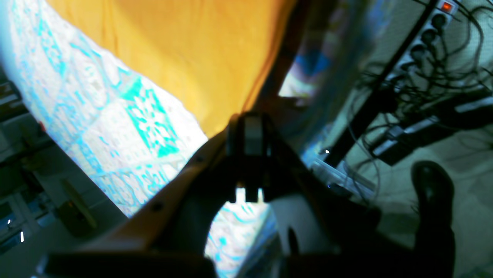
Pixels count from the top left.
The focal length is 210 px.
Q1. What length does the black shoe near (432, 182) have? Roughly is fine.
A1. 0.24 metres

